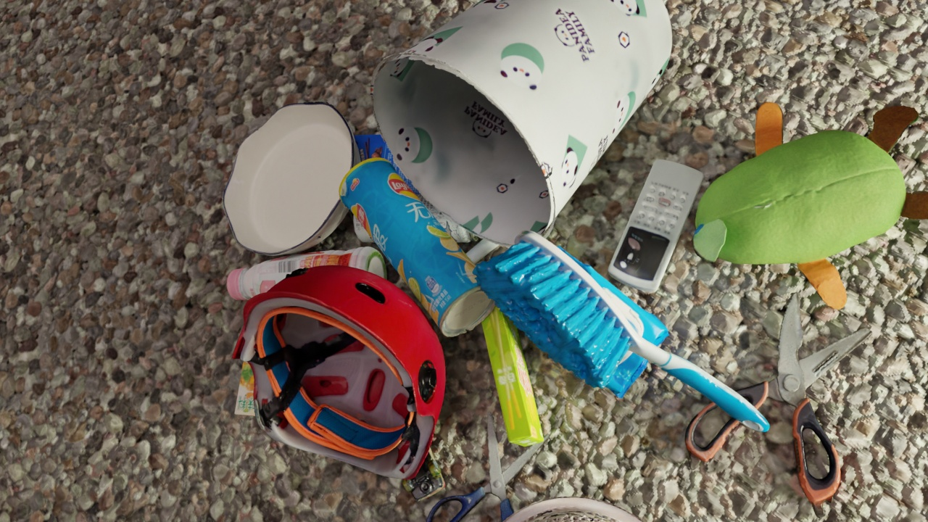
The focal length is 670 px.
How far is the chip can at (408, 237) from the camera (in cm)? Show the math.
Opposite edges: (356, 165), (478, 324)
True size across the view ≈ 21.2 cm
Size in the image = √((478 − 356)² + (324 − 165)²) = 200 px
Distance from the camera = focal length × true size ÷ size in the image = 670 × 21.2 ÷ 200 = 71.0 cm
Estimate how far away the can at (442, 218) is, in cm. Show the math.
Opposite edges: (357, 238), (477, 238)
True size across the view ≈ 14.3 cm
Size in the image = 477 − 357 = 120 px
Distance from the camera = focal length × true size ÷ size in the image = 670 × 14.3 ÷ 120 = 79.8 cm
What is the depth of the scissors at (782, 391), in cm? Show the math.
Opposite edges: (869, 330), (805, 495)
True size across the view ≈ 17.7 cm
Size in the image = √((869 − 805)² + (495 − 330)²) = 177 px
Distance from the camera = focal length × true size ÷ size in the image = 670 × 17.7 ÷ 177 = 67.0 cm
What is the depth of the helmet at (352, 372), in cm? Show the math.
Opposite edges: (339, 265), (339, 460)
True size across the view ≈ 19.7 cm
Size in the image = 460 − 265 = 195 px
Distance from the camera = focal length × true size ÷ size in the image = 670 × 19.7 ÷ 195 = 67.7 cm
